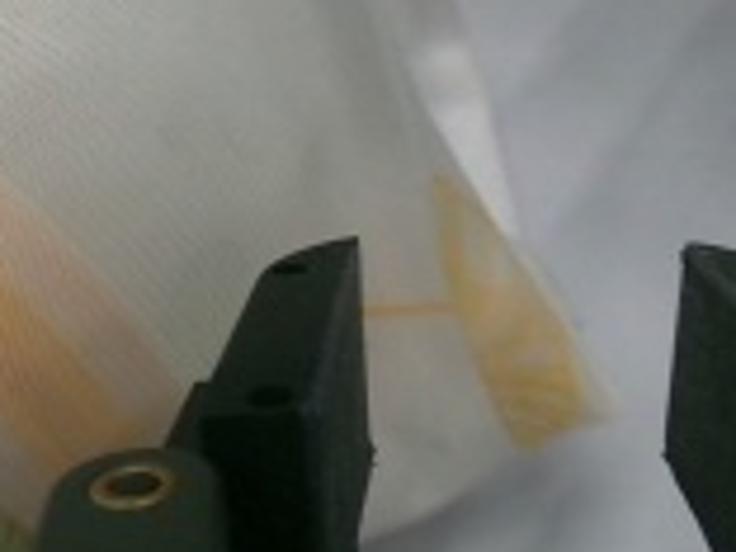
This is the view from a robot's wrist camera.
Q1. I need to know: is the spot at (460, 521) over 7 cm from the camera?
(A) Yes (B) No
A1. A

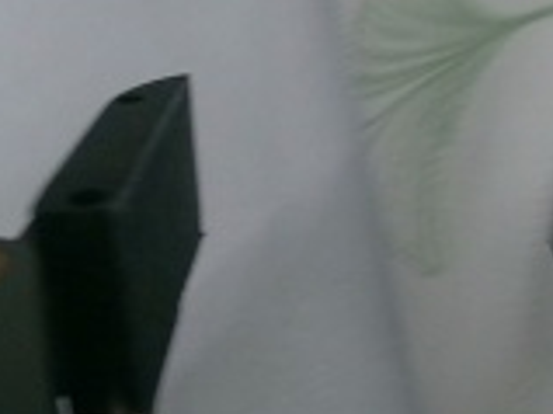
Q2. I need to know: is the spot at (126, 64) over 7 cm from the camera?
(A) No (B) Yes
A2. B

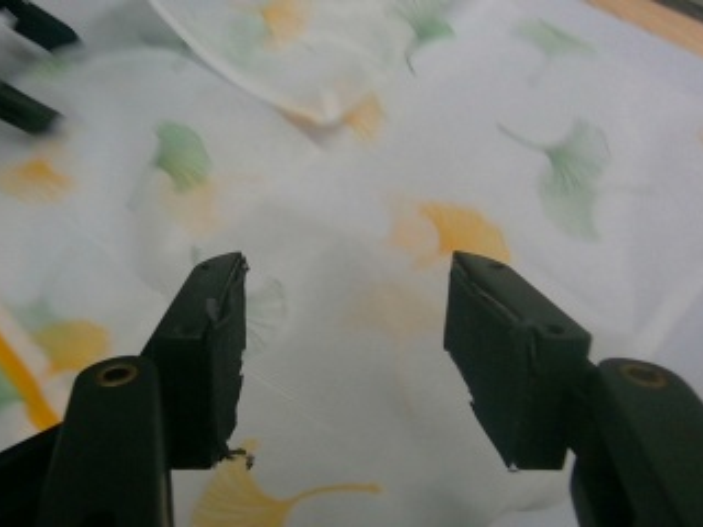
Q3. I need to know: is the spot at (60, 165) over 40 cm from the camera?
(A) Yes (B) No
A3. B

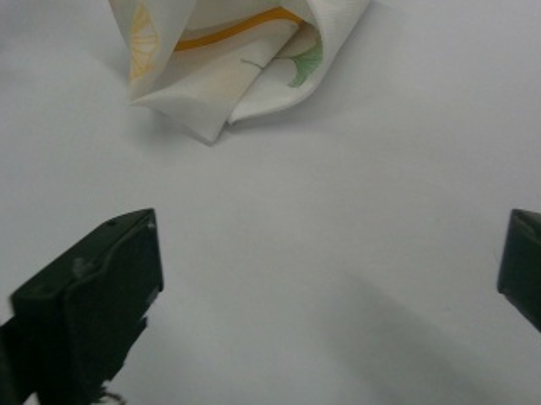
Q4. I need to know: is the spot at (274, 248) over 10 cm from the camera?
(A) No (B) Yes
A4. B

